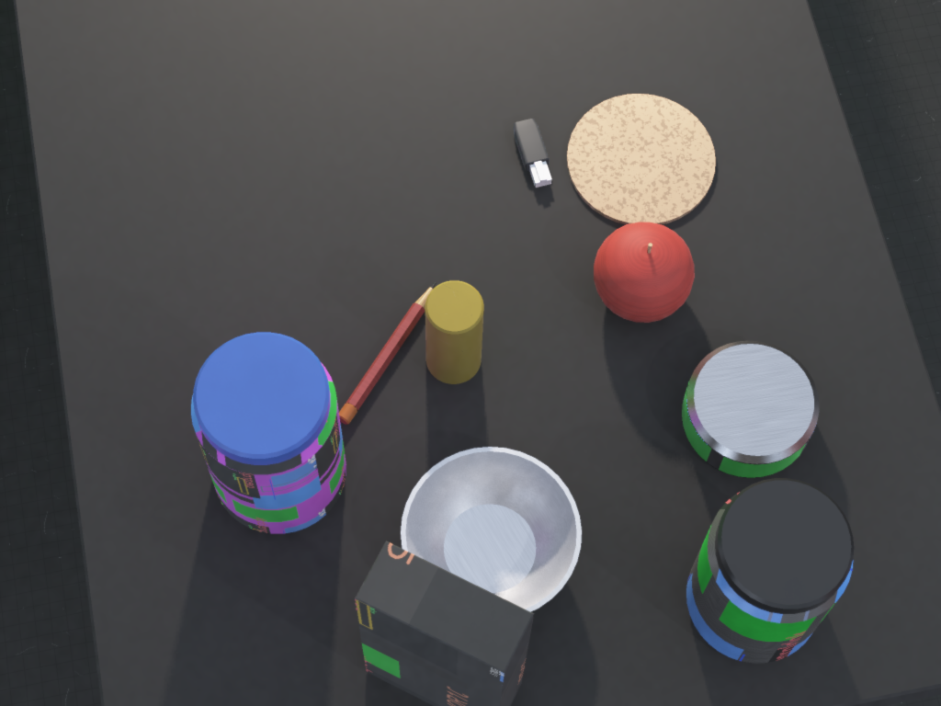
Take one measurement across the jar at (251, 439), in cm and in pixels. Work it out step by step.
True size ≈ 8.1 cm
Edge pixels: (204, 455), (337, 410)
Size in pixels = √((337 - 204)² + (455 - 410)²) = 140 px
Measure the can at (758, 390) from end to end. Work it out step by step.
True size ≈ 8.8 cm
Edge pixels: (719, 470), (780, 348)
Size in pixels = √((780 - 719)² + (470 - 348)²) = 136 px
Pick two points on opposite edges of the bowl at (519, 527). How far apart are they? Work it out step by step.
True size ≈ 10.9 cm
Edge pixels: (420, 479), (577, 556)
Size in pixels = √((577 - 420)² + (556 - 479)²) = 175 px
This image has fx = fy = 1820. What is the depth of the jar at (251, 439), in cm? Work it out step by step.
Depth = focal length × true size / size in pixels = 1820 × 8.1 / 140 = 105.3 cm
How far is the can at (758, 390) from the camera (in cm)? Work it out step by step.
Depth = focal length × true size / size in pixels = 1820 × 8.8 / 136 = 117.8 cm
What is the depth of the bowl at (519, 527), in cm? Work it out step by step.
Depth = focal length × true size / size in pixels = 1820 × 10.9 / 175 = 113.4 cm
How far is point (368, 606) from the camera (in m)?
0.968
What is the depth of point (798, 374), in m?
1.171
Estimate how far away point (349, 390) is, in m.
1.199
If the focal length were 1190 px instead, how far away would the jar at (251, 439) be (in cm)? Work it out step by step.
Depth = focal length × true size / size in pixels = 1190 × 8.1 / 140 = 68.8 cm
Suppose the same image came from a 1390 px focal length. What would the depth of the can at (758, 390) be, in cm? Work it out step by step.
Depth = focal length × true size / size in pixels = 1390 × 8.8 / 136 = 89.9 cm
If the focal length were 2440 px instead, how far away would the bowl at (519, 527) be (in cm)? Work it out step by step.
Depth = focal length × true size / size in pixels = 2440 × 10.9 / 175 = 152.0 cm
